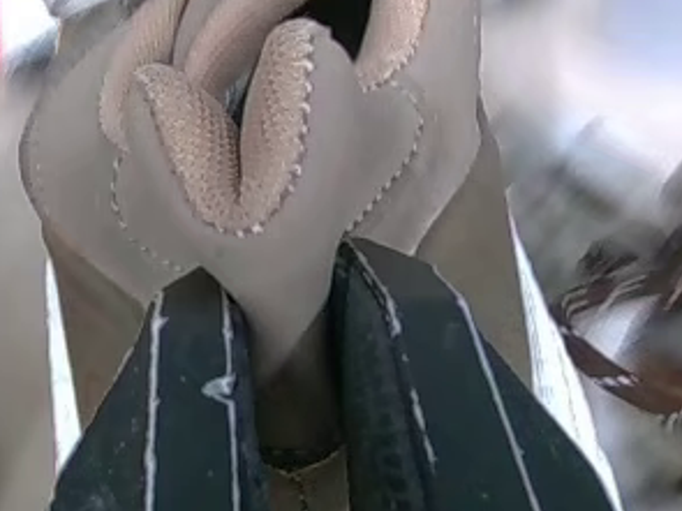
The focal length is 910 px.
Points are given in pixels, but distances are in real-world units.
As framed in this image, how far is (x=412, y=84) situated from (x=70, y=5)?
0.070 m

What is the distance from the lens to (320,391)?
0.090 metres

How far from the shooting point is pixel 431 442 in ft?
0.218

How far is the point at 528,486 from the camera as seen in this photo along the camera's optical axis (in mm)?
66

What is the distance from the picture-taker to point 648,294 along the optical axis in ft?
0.838

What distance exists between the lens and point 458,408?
7.0 cm

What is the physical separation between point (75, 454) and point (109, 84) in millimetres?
65

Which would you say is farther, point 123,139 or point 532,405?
point 123,139

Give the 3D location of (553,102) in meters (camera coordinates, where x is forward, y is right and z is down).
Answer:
(0.302, 0.067, -0.049)

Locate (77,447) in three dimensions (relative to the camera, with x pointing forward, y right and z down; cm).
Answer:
(6.6, -2.0, 1.4)

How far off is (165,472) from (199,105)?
0.152 ft

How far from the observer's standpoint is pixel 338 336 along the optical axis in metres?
0.085

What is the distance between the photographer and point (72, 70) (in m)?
0.124

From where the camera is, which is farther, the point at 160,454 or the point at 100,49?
the point at 100,49

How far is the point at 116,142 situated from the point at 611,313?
0.174m

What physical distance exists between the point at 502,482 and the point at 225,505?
0.019m

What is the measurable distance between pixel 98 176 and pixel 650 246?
199 millimetres

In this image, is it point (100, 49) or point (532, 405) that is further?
point (100, 49)

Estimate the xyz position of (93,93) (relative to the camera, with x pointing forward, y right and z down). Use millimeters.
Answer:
(118, -34, -22)

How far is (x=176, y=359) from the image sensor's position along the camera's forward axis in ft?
0.232

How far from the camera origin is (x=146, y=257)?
0.097 meters
